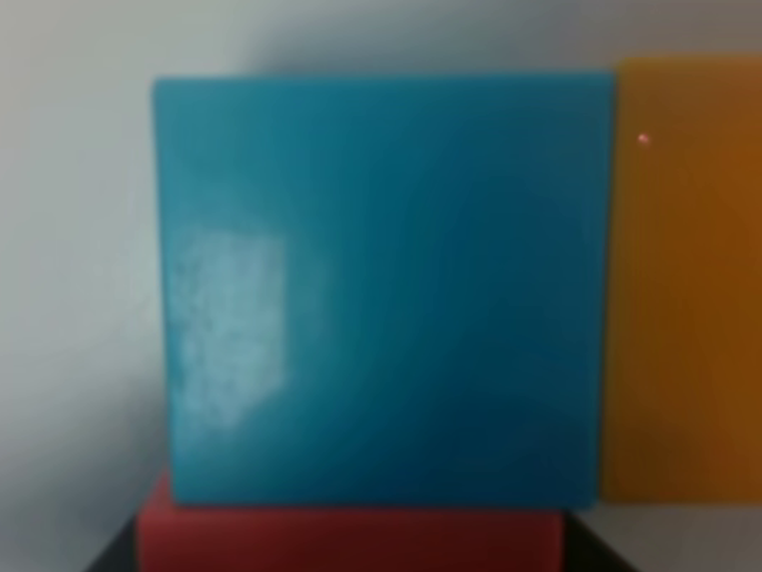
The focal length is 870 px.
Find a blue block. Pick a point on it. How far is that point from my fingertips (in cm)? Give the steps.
Where the fingertips would meet: at (325, 526), depth ≈ 12.0 cm
Blue block: at (385, 243), depth ≈ 9.4 cm
Forward = object depth − fingertip depth = 9.4 − 12.0 = -2.6 cm
Right of the fingertips ≈ 0.6 cm
Down from the fingertips ≈ -3.7 cm
Straight-line distance = √(forward² + right² + down²) = √((-2.6)² + 0.6² + (-3.7)²) = 4.6 cm
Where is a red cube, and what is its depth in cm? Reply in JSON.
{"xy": [445, 562], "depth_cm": 10.0}
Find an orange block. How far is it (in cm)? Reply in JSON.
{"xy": [684, 312], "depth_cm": 10.6}
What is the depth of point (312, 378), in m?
0.10
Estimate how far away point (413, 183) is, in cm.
9.3
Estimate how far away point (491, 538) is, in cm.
10.0
